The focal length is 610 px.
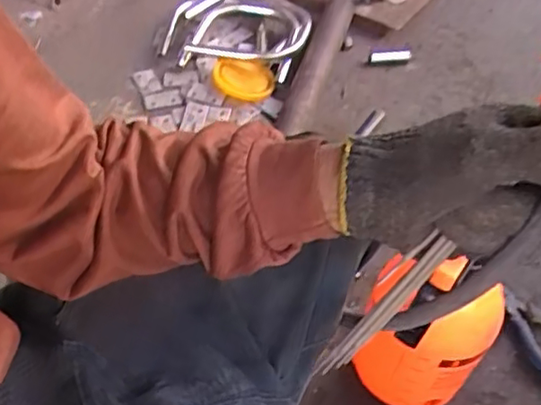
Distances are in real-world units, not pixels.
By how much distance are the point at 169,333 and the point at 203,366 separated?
0.034 m

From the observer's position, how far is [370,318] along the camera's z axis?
392 millimetres

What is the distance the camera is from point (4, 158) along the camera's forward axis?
11.85 inches

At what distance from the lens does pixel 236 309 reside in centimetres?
42.6

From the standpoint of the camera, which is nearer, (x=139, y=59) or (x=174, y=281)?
(x=174, y=281)

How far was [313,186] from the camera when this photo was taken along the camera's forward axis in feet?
1.186

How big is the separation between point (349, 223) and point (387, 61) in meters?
0.924

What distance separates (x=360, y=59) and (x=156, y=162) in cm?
91.5

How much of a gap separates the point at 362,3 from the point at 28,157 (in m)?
1.116

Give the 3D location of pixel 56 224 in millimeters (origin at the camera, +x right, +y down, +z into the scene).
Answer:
(-129, 13, 359)

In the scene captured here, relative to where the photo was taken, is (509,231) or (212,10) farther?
(212,10)

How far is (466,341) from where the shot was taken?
62.1 cm

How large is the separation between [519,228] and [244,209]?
0.495 feet

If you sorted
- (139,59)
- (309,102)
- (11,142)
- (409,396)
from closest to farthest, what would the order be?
(11,142) < (409,396) < (309,102) < (139,59)

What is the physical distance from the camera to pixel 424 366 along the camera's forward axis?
65.2 centimetres

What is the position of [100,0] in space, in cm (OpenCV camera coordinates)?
(-40.9, -48.4, 145.3)

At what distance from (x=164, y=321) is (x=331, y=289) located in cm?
12.0

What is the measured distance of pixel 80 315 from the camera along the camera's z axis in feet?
1.421

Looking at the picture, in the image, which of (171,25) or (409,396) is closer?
(409,396)

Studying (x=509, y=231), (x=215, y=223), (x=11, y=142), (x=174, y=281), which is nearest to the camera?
(x=11, y=142)

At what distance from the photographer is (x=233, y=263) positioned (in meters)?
0.380

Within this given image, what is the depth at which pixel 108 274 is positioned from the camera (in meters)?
0.386

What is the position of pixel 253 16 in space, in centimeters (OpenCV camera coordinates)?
(-3.4, -35.9, 119.4)
